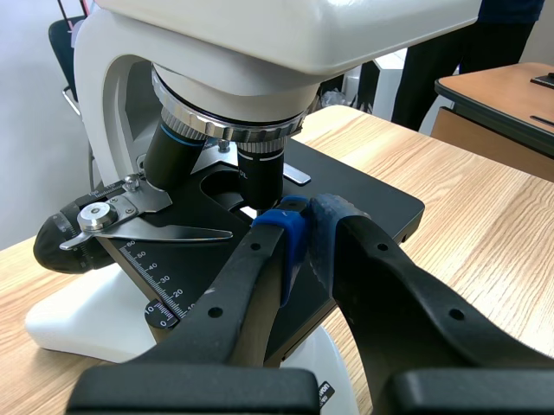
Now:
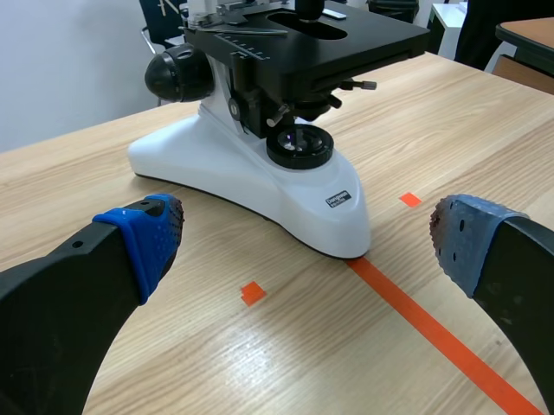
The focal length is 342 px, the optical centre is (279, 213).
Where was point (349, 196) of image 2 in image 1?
[331, 390]
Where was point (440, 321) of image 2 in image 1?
out of view
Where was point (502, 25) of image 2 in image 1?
[440, 81]
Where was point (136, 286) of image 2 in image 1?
on the gripper
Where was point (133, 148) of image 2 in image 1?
[32, 320]
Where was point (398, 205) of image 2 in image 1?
hidden
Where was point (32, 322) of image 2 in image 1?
on the gripper
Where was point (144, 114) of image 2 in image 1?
hidden
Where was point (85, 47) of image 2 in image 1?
out of view
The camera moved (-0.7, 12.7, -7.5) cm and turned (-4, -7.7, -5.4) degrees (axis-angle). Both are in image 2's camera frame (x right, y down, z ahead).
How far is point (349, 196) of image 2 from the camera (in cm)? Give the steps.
In image 1: (331, 390)
Lens distortion: small
Corrected for the turn = (331, 390) rotated by (4, 7.7, 5.4) degrees = (361, 371)
Parallax in y = 371 - 196 = 175 px
Pixels from centre = 371 - 213 = 158 px
Depth = (focal length · move down - pixels from centre · move ahead) / parallax = (342 · 12.7 - 158 · (-7.5)) / 175 = (4343.4 - (-1185)) / 175 = 5528.4 / 175 = 31.6 cm
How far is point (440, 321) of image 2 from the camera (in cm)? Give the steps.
In image 1: out of view, so can't triangulate
Depth ≈ 28.4 cm
